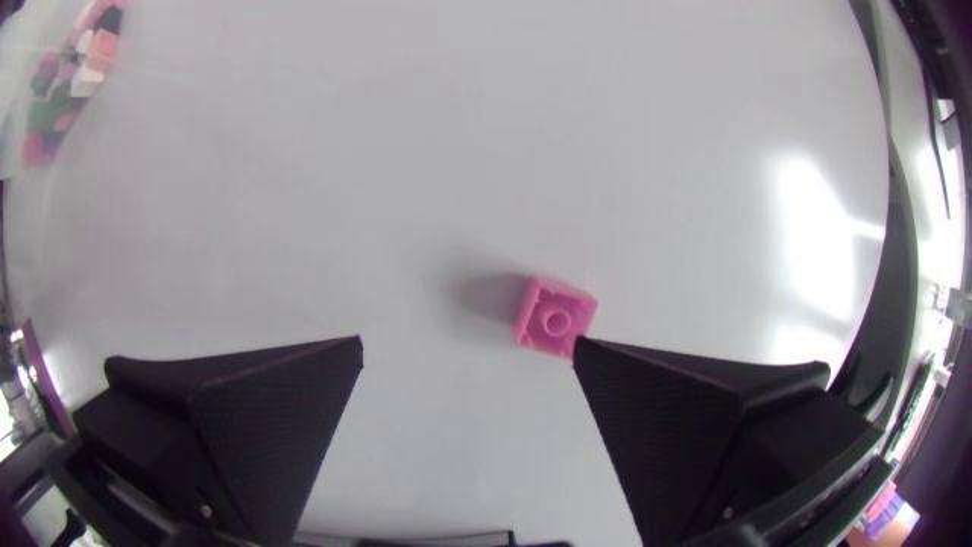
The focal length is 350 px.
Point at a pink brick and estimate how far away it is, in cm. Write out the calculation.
Location: (553, 316)
Opposite edges: (541, 351), (563, 284)
Size in the image = sqrt((563 - 541)^2 + (351 - 284)^2) = 71 px
True size ≈ 3.4 cm
Distance from the camera = focal length * true size / size in the image = 350 * 3.4 / 71 = 16.8 cm
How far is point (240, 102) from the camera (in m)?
0.157
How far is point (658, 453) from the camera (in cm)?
6.2
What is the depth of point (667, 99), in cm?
15.6
